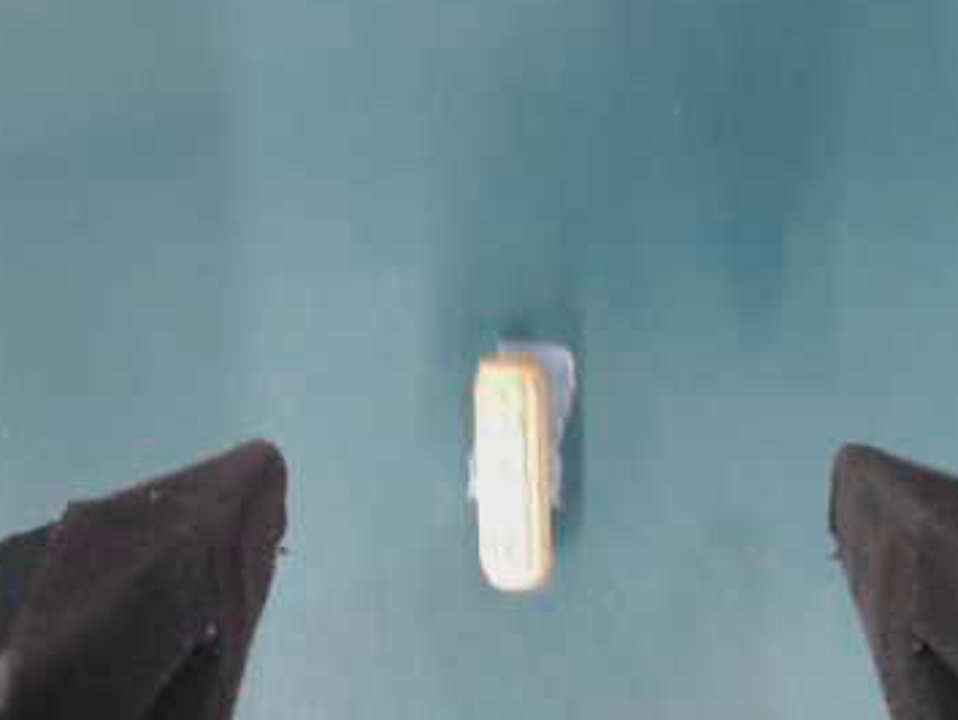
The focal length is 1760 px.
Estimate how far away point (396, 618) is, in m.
0.195
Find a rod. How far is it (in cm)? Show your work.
Position in the image: (515, 466)
Opposite edges: (517, 594), (526, 342)
Size in the image = √((526 - 517)² + (594 - 342)²) = 252 px
True size ≈ 2.7 cm
Distance = focal length · true size / size in the image = 1760 · 2.7 / 252 = 18.9 cm
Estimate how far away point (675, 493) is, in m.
0.191
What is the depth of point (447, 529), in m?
0.192
